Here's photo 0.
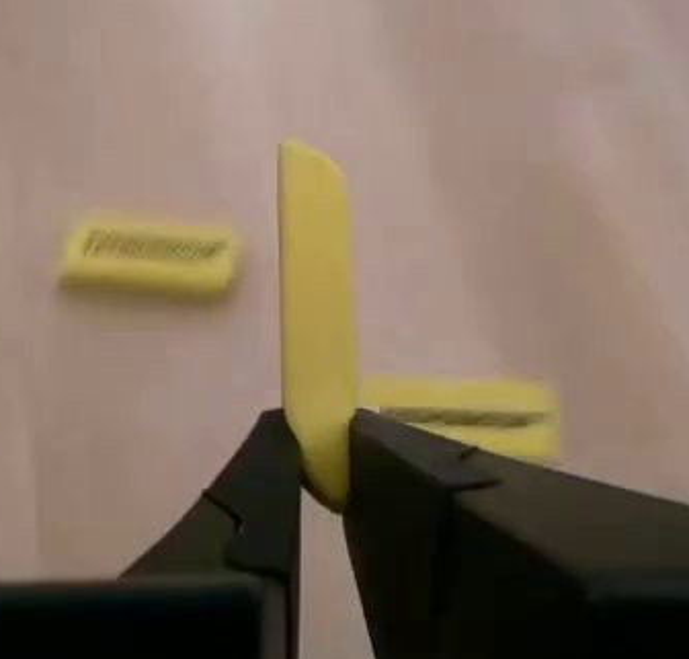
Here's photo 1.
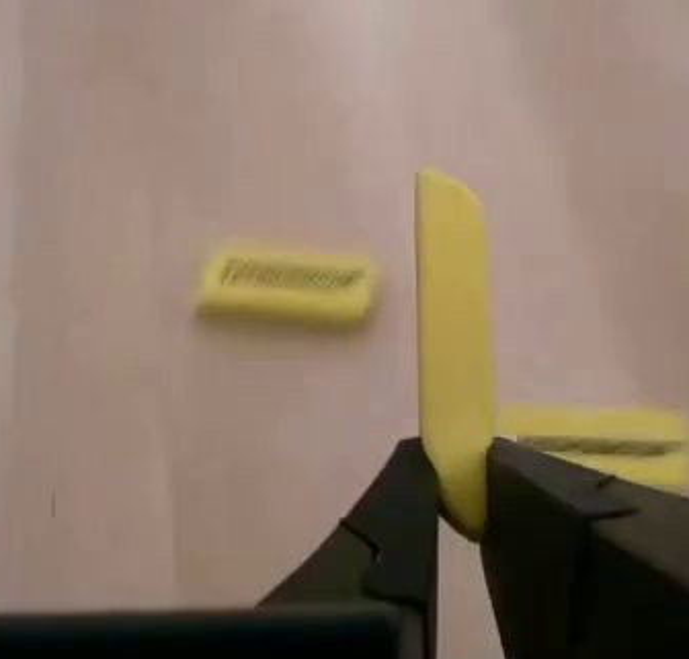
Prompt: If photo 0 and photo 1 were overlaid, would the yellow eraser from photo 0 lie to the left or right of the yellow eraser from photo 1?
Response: left

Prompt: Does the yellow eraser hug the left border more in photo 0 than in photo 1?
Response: yes

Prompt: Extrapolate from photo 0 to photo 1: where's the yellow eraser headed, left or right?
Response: right

